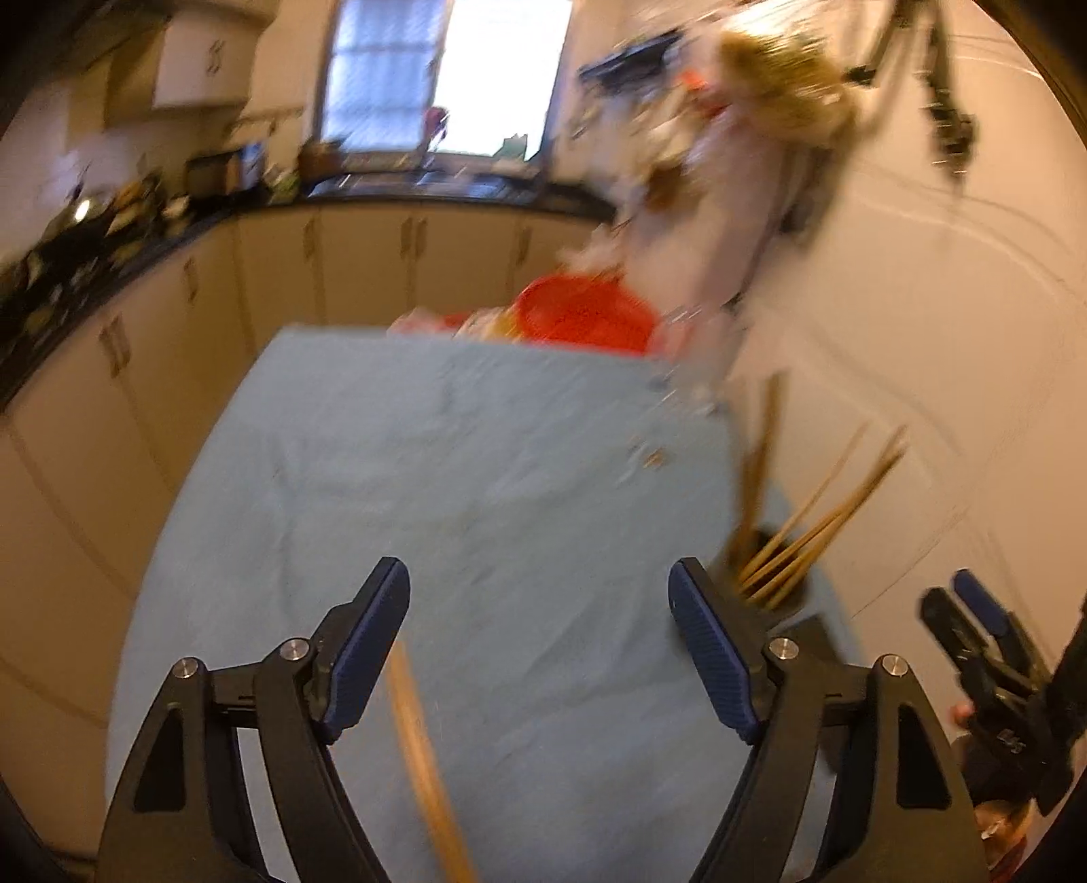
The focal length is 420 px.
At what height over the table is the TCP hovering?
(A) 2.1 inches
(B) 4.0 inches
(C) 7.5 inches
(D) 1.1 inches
C
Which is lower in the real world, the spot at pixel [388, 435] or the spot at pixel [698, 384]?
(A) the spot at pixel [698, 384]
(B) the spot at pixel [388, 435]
B
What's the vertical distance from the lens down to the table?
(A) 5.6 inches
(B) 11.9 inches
B
